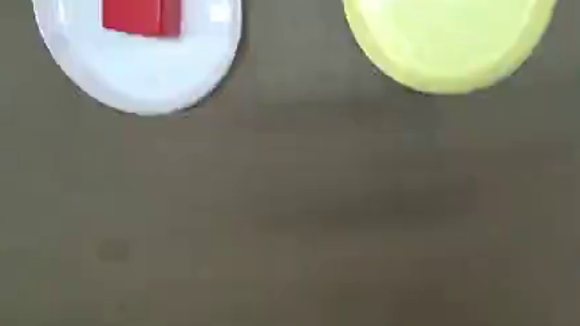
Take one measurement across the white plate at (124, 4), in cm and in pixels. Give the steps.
Physical size ≈ 18.5 cm
Edge pixels: (32, 4), (240, 4)
Apparent size = 240 − 32 = 208 px
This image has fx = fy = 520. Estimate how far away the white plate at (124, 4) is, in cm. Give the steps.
Distance from the camera = focal length × physical size ÷ apparent size = 520 × 18.5 ÷ 208 = 46.2 cm
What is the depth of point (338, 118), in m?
0.495
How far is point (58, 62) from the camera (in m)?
0.468
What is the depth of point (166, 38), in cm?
47.0
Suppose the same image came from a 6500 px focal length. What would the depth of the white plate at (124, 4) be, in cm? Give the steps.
Distance from the camera = focal length × physical size ÷ apparent size = 6500 × 18.5 ÷ 208 = 578.1 cm
